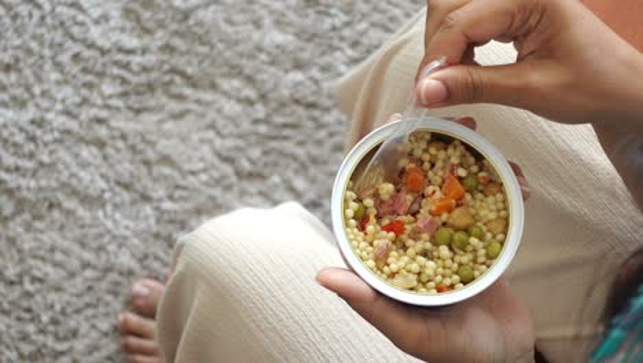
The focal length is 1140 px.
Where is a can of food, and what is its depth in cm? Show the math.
Location: (430, 215)
Edge pixels: (338, 242), (520, 189)
Size in pixels = √((520 - 338)² + (242 - 189)²) = 190 px
Actual size ≈ 8.7 cm
Distance = focal length × actual size / size in pixels = 1140 × 8.7 / 190 = 52.2 cm
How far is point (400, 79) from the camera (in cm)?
63.4
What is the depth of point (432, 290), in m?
0.51
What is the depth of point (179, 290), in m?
0.66
